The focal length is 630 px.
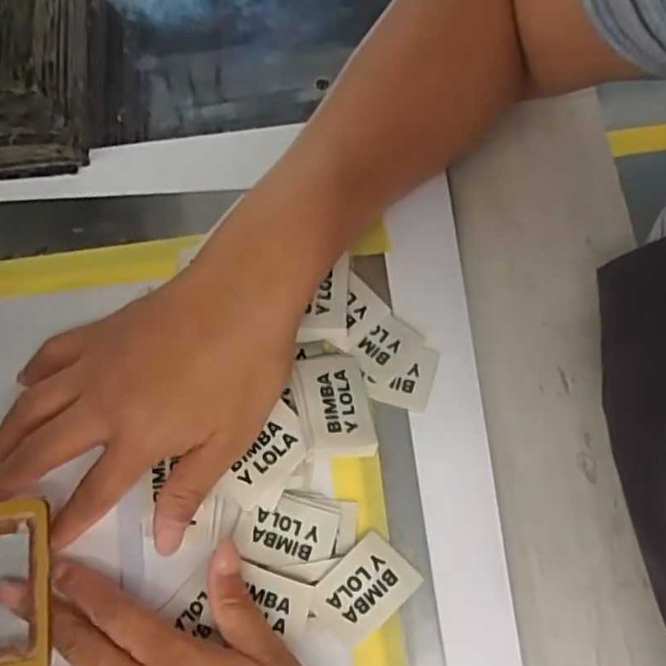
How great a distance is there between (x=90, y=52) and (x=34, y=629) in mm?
342

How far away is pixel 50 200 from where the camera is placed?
38.2 centimetres

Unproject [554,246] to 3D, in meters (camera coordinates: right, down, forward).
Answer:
(0.128, -0.047, 0.372)

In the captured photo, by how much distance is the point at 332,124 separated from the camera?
0.300 meters

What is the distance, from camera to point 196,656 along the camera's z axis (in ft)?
0.838

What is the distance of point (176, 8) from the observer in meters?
0.425

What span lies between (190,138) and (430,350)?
193mm

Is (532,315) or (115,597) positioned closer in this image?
(115,597)

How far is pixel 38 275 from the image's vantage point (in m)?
0.362

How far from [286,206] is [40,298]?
0.164 m

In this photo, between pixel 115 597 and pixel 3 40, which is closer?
pixel 115 597

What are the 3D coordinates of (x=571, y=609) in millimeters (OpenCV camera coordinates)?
(118, 139, 297)

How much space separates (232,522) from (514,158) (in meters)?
0.269

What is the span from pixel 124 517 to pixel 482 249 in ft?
0.803

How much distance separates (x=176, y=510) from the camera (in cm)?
28.1

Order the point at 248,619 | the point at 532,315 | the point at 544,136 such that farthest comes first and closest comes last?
the point at 544,136, the point at 532,315, the point at 248,619

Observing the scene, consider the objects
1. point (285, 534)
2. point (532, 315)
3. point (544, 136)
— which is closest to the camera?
point (285, 534)

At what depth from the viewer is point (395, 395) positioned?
319mm

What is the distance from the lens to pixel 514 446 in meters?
0.329

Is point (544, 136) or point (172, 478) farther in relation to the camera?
point (544, 136)

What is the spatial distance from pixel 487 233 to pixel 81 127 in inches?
9.57

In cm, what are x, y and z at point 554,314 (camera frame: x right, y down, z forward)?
(12.4, -0.7, 35.6)

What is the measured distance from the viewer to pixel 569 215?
1.240 ft
